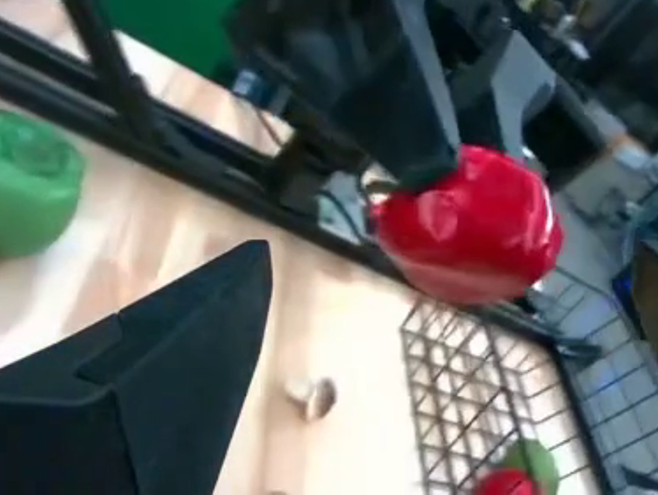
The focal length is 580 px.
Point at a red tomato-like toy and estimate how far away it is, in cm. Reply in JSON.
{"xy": [472, 233], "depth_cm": 10.4}
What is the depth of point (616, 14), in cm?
462.0
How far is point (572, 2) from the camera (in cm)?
458.5
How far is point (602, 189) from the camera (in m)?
4.59
